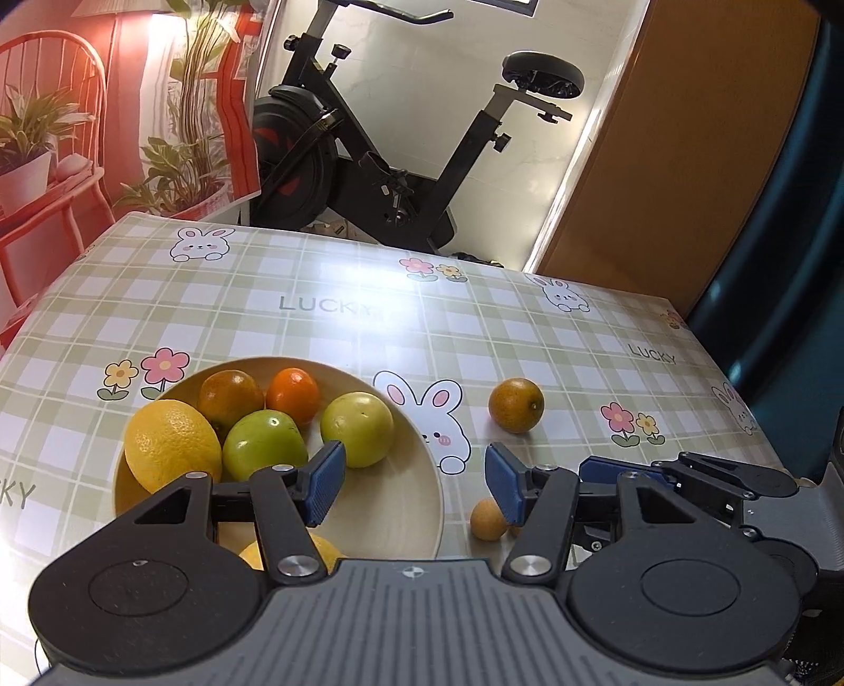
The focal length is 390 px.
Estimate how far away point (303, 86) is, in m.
0.910
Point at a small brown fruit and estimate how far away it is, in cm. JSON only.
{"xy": [517, 401], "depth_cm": 28.0}
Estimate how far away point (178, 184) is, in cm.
79.6
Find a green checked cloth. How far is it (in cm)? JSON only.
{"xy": [189, 296], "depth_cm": 32.3}
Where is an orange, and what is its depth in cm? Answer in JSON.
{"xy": [291, 394], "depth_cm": 23.8}
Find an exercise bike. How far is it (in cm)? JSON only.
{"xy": [300, 122], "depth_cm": 96.3}
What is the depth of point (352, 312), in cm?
36.3
